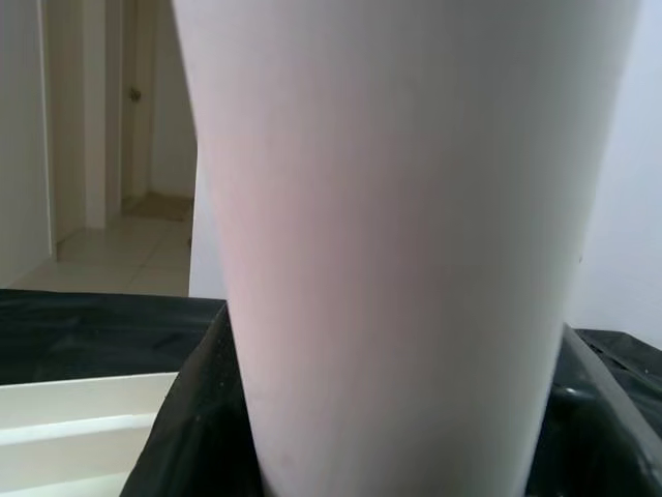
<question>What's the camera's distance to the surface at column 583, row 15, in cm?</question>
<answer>The depth is 4.4 cm.</answer>
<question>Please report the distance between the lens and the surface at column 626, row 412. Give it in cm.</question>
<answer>Roughly 6.1 cm from the viewpoint.</answer>
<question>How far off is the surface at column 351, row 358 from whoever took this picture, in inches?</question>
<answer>Somewhere near 2.2 in.</answer>
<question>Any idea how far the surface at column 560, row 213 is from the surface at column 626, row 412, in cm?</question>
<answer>My estimate is 3.2 cm.</answer>
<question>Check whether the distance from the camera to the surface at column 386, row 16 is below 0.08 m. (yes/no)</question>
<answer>yes</answer>
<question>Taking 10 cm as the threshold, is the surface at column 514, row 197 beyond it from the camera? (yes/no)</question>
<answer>no</answer>
